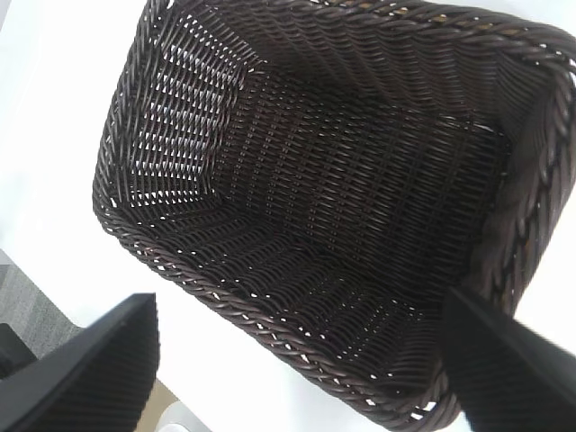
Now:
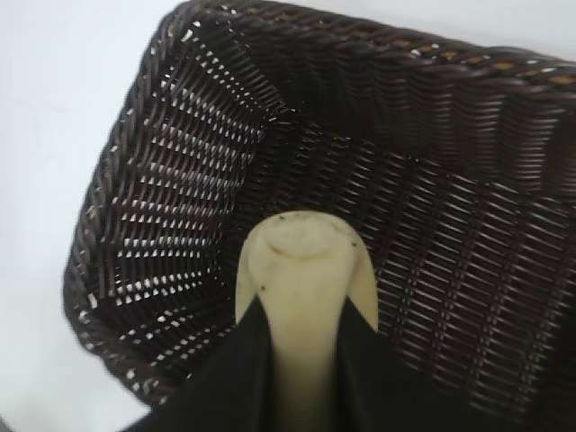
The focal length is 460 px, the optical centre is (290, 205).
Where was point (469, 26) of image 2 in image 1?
out of view
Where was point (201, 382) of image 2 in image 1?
on the gripper
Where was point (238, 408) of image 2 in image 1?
on the gripper
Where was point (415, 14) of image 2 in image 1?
out of view
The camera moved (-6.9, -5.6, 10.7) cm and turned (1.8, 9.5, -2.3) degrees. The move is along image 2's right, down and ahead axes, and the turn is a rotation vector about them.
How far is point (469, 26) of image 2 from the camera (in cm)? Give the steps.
Match in image 1: out of view, so can't triangulate
Depth by eye ≈ 26.5 cm
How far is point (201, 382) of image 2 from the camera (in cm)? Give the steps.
Match in image 1: it moves with the camera, so can't triangulate
Depth by eye ≈ 7.7 cm
